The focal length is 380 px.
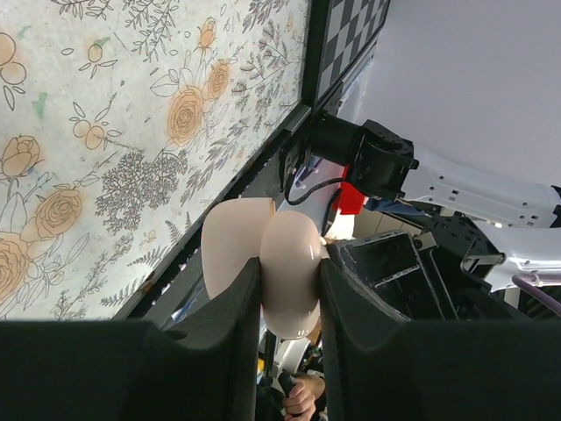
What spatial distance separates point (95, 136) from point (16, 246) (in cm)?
6.5

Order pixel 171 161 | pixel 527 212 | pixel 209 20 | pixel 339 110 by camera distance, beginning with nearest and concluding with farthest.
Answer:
pixel 209 20, pixel 171 161, pixel 527 212, pixel 339 110

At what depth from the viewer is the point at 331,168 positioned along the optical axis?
0.816 m

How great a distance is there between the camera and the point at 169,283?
343 mm

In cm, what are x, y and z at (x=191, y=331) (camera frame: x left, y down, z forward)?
(1.8, 2.4, 7.6)

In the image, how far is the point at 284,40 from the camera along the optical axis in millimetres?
360

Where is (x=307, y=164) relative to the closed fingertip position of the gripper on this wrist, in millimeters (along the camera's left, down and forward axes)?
(-38, -93, 446)

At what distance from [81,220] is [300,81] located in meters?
0.304

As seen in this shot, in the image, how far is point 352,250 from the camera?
0.587ft

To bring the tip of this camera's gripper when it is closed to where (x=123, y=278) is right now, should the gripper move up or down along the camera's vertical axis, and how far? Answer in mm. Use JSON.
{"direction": "down", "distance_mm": 28}

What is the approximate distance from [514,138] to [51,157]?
2.655 feet

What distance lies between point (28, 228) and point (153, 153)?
0.287 ft

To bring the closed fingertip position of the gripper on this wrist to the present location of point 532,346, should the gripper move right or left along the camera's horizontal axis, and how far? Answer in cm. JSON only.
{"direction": "right", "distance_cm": 1.7}

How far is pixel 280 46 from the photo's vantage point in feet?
1.163

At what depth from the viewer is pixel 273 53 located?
349 millimetres

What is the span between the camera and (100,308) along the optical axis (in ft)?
0.866

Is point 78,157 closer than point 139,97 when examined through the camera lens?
Yes

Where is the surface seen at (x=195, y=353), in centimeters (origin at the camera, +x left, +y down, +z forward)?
(1.0, 1.7, 4.6)

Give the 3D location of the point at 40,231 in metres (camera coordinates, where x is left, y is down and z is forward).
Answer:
(0.120, 0.010, 0.193)

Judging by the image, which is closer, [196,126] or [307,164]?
[196,126]

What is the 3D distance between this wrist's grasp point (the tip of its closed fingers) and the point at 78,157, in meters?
0.126

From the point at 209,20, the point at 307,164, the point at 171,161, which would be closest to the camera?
the point at 209,20

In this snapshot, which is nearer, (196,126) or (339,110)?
(196,126)

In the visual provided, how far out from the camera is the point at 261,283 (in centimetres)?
13.1

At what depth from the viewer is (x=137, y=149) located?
234 millimetres

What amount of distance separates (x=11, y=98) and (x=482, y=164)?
85.8 cm

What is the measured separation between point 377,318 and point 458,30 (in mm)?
725
